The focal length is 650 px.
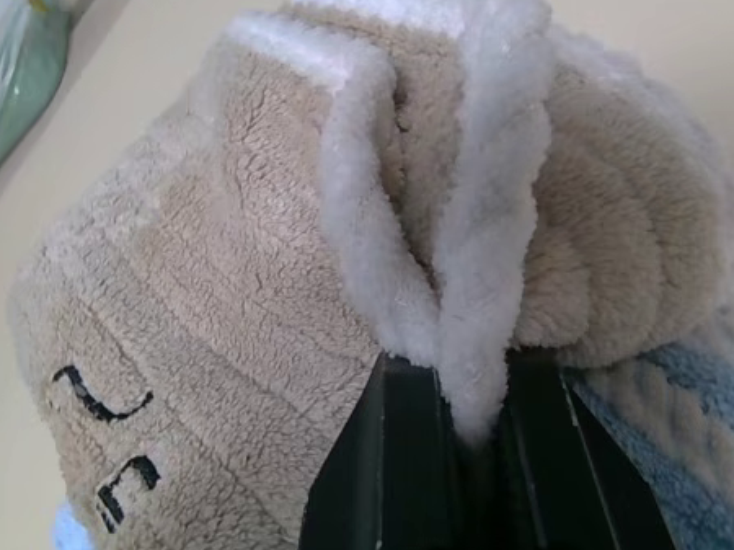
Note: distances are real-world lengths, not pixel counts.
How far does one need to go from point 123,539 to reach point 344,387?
0.129ft

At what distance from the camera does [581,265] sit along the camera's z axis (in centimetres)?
8.2

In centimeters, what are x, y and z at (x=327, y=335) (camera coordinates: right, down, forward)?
(-0.6, 0.9, 9.6)

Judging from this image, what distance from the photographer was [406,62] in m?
0.099

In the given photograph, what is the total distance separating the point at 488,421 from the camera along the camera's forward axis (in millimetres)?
70

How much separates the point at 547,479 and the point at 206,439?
55 mm

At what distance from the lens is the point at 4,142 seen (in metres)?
0.579

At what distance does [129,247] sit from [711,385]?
10.2 centimetres

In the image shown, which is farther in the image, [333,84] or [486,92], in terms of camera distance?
[333,84]

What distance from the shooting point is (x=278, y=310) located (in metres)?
0.102

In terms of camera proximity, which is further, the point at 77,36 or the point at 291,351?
the point at 77,36

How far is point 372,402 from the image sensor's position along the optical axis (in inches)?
2.79

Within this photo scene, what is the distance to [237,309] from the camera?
0.106 meters

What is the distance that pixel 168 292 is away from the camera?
0.114 metres

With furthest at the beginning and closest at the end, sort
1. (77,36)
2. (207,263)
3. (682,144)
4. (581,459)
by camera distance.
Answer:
(77,36) → (207,263) → (682,144) → (581,459)

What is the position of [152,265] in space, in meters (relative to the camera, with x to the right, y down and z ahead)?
(-0.039, -0.002, 0.119)

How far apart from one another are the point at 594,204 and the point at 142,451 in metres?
0.077

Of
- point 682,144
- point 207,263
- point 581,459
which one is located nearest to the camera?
point 581,459

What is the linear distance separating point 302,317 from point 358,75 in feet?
0.123

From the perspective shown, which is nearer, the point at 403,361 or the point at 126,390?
the point at 403,361

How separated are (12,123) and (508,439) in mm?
612

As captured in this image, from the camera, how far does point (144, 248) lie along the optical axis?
0.122 metres

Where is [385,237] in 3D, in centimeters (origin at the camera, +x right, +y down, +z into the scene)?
(0.2, -0.5, 8.4)
